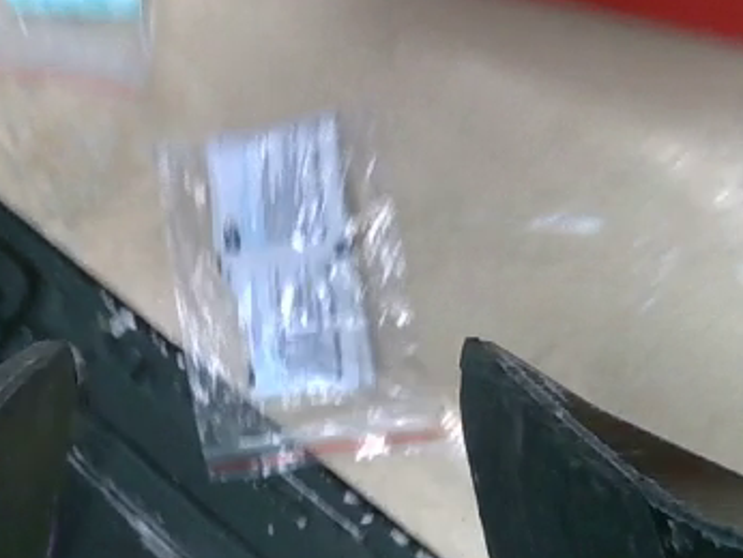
Checking: how far is the plastic packet at [286, 247] from my camera right now? A rough figure will do. Answer: Approx. 13 in.
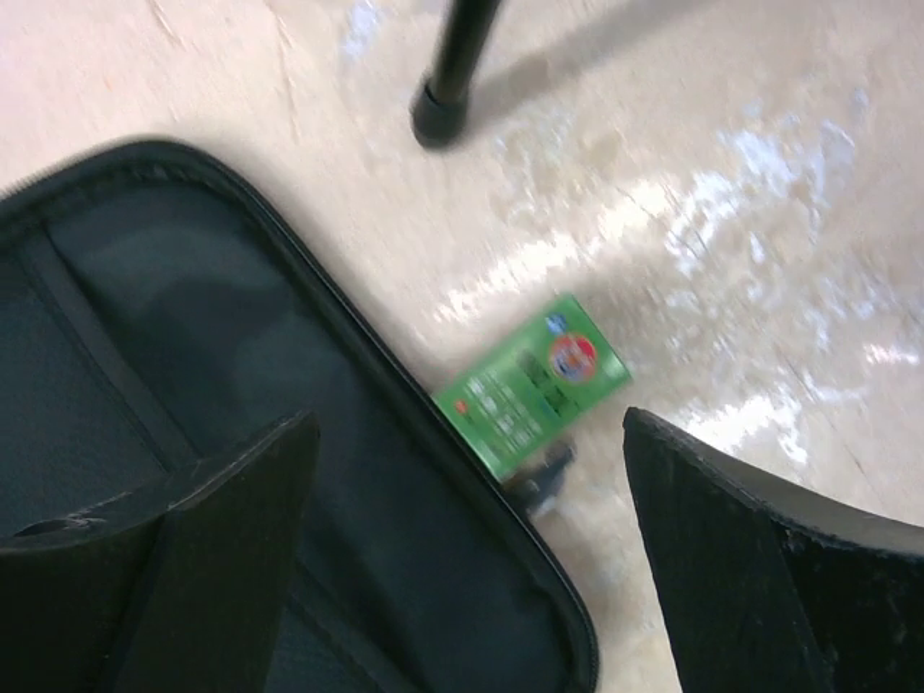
Checking: how far is the green label at [556, 367] from my camera right now? A rough figure will do. Answer: Approx. 7 in.
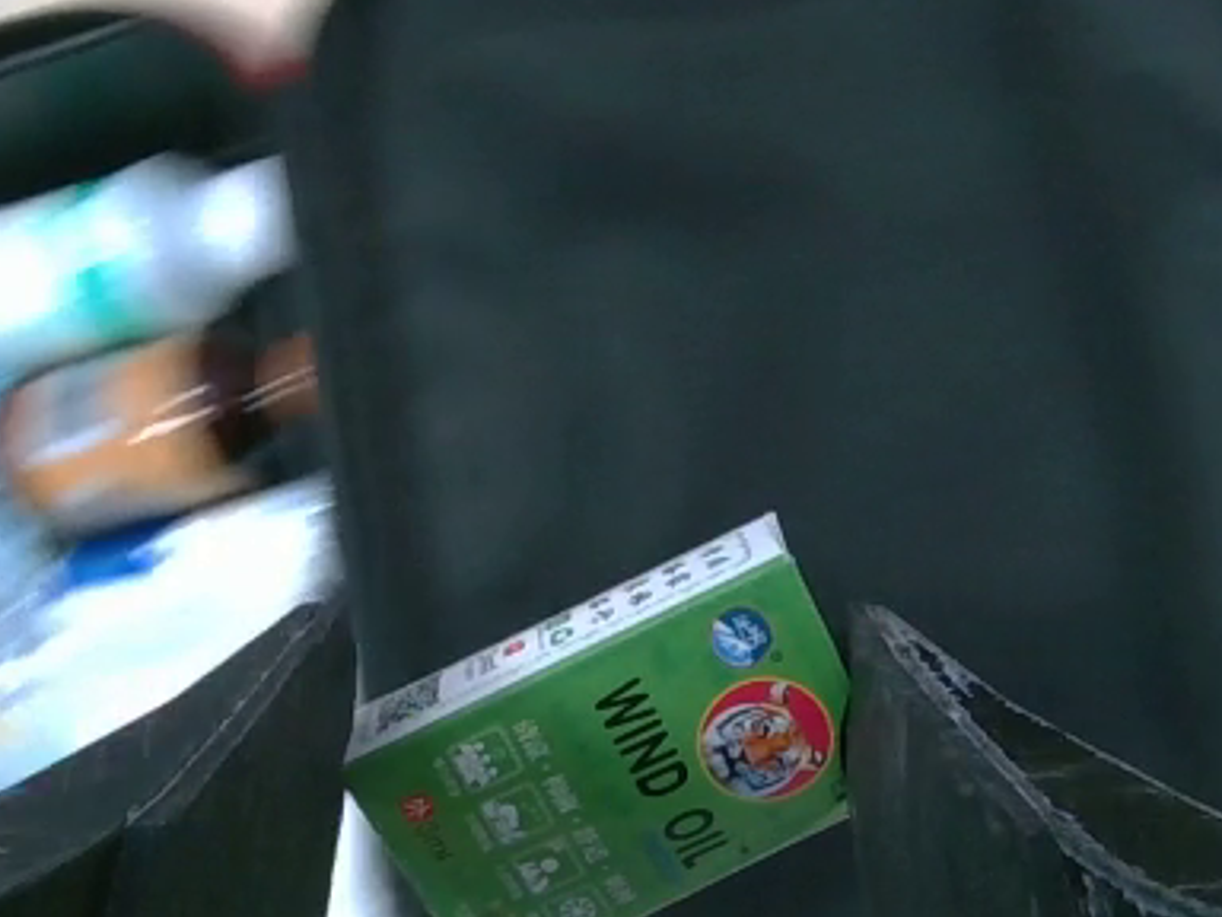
Checking: how far is the white bottle at [135, 256] from my camera right now? A rough figure will do. Answer: Approx. 12 in.
